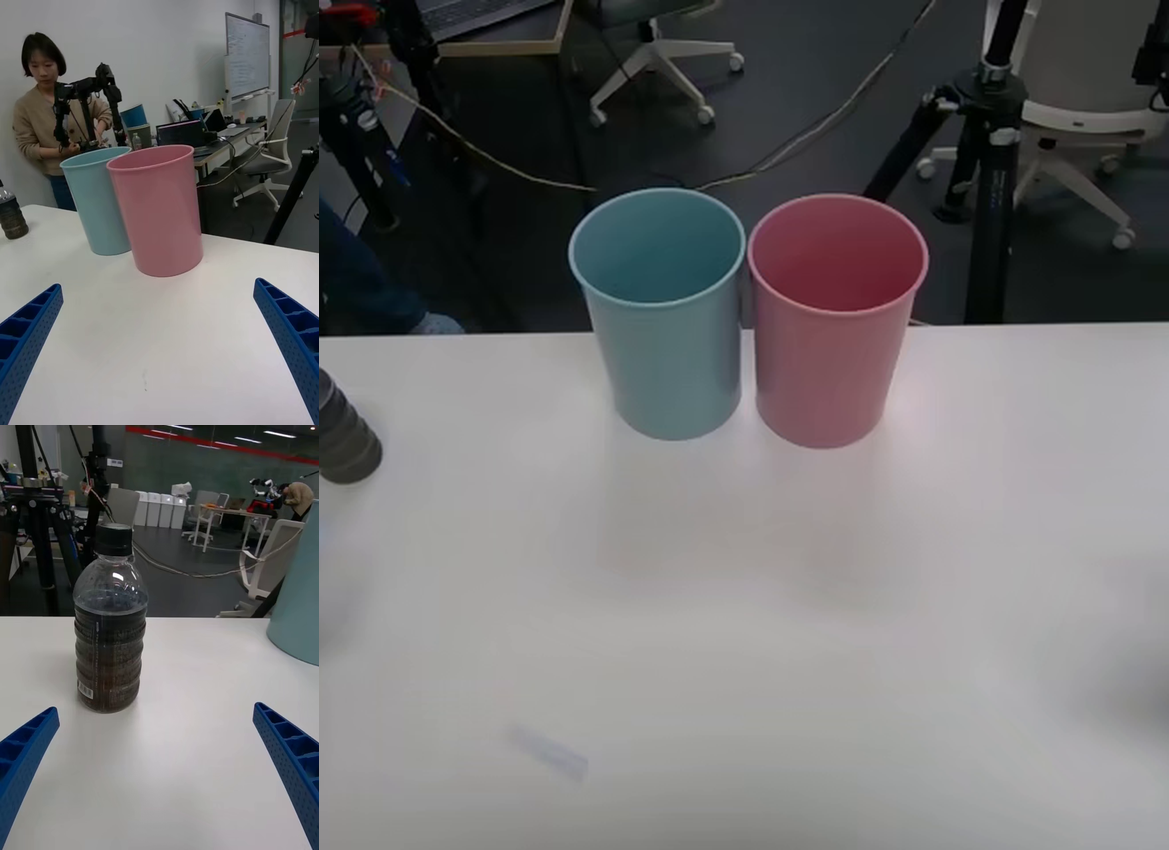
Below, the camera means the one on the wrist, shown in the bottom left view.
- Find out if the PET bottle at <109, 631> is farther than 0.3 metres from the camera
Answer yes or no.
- no
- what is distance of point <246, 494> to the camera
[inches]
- That's 258.0 inches.
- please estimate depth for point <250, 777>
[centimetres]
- 22.6 centimetres from the camera.
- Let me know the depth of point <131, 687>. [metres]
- The depth is 0.277 metres.
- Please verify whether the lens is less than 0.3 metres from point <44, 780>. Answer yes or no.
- yes
